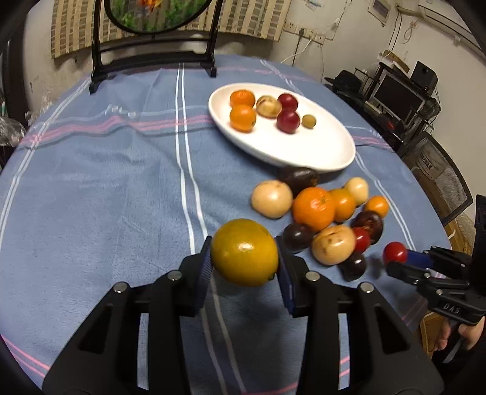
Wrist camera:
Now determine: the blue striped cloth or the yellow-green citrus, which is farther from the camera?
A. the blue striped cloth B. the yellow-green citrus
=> A. the blue striped cloth
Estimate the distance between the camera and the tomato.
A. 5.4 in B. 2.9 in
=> A. 5.4 in
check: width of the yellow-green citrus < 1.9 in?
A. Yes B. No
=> A. Yes
